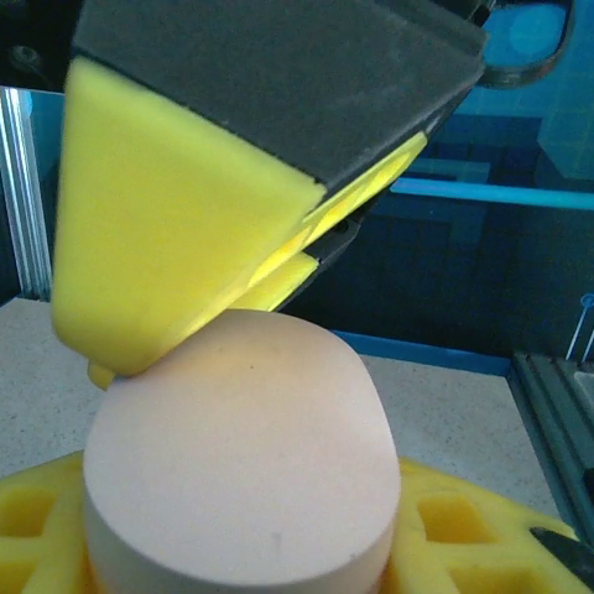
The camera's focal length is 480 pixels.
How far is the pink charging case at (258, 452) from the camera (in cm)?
6.2
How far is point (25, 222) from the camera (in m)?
0.743
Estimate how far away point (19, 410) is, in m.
0.510
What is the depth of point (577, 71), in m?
0.494
